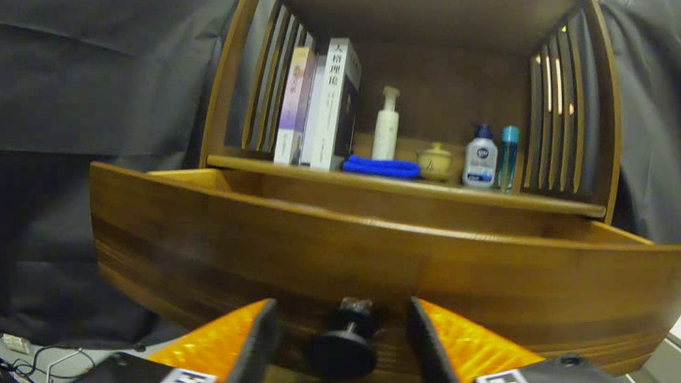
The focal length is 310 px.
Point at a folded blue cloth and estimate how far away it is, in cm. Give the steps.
Location: (381, 167)
Opposite edges: (342, 163), (419, 171)
Size in pixels = sqrt((419 - 342)^2 + (171 - 163)^2) = 77 px
Physical size: about 13.6 cm
Depth = focal length * physical size / size in pixels = 310 * 13.6 / 77 = 54.8 cm
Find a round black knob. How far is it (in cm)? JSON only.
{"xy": [343, 347], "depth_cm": 11.5}
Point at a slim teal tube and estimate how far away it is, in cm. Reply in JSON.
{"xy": [507, 158], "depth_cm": 55.0}
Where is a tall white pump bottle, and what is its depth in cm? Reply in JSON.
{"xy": [386, 125], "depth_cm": 58.5}
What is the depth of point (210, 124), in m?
0.392
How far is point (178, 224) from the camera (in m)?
0.161
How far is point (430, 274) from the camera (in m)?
0.136
